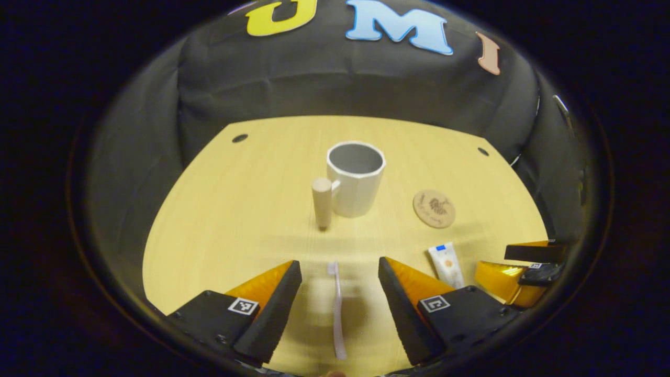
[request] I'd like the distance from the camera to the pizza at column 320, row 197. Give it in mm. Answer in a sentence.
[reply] I'd need a view that shows the pizza, and this one doesn't.
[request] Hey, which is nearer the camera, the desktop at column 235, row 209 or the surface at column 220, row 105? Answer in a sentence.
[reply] When the desktop at column 235, row 209 and the surface at column 220, row 105 are compared by distance to the camera, the closer is the desktop at column 235, row 209.
